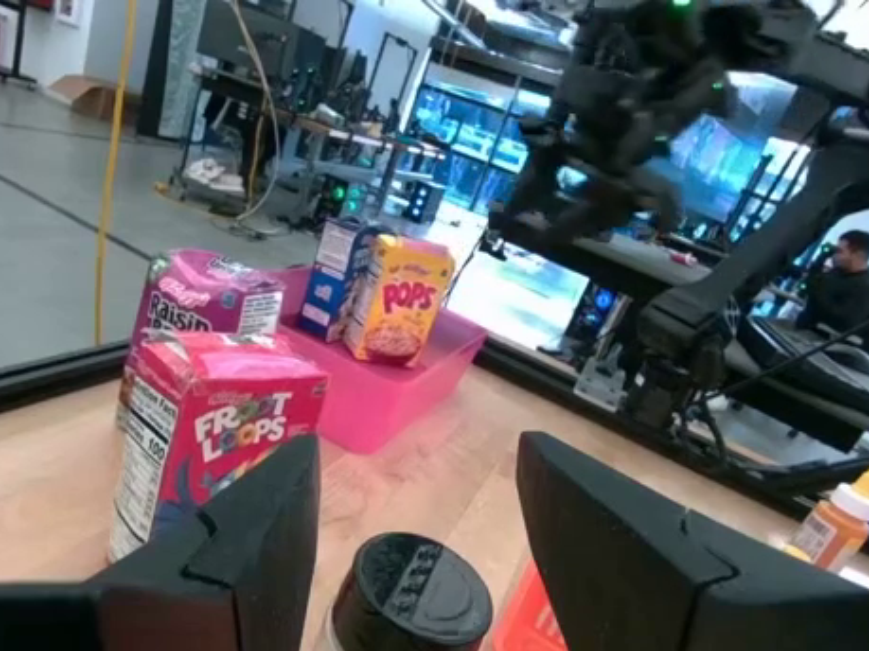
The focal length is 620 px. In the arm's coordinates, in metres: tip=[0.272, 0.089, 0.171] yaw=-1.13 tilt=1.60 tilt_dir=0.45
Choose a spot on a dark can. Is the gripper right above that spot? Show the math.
Dark can: pixel (398, 597)
Where the gripper would land: below the picture
Error right in the picture ~ 0.020 m
Error up in the picture ~ 0.033 m
Picture right, in the arm's axes = (cos(yaw), sin(yaw)) = (cos(-1.13), sin(-1.13)) = (0.427, -0.904)
Picture up, in the arm's axes = (-sin(yaw), cos(yaw)) = (0.904, 0.427)
Move = error right * picture right + error up * picture up = 0.020 * (0.427, -0.904) + 0.033 * (0.904, 0.427) = (0.038, -0.004) m
Goal = tip + move = (0.272, 0.089) + (0.038, -0.004) = (0.310, 0.085) m
Length of the move = sqrt(0.038**2 + (-0.004)**2) = 0.038 m
Lined up (within 0.02 m)? 0.038 >= 0.02, so no
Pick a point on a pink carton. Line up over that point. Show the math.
Pink carton: pixel (211, 299)
Where the gripper would land: below the picture
Error right in the picture ~ -0.077 m
Error up in the picture ~ 0.229 m
Picture right, in the arm's axes = (cos(yaw), sin(yaw)) = (cos(-1.13), sin(-1.13)) = (0.427, -0.904)
Picture up, in the arm's axes = (-sin(yaw), cos(yaw)) = (0.904, 0.427)
Move = error right * picture right + error up * picture up = -0.077 * (0.427, -0.904) + 0.229 * (0.904, 0.427) = (0.174, 0.167) m
Goal = tip + move = (0.272, 0.089) + (0.174, 0.167) = (0.446, 0.256) m
Length of the move = sqrt(0.174**2 + 0.167**2) = 0.241 m
Already lined up (within 0.02 m)? 0.241 >= 0.02, so no
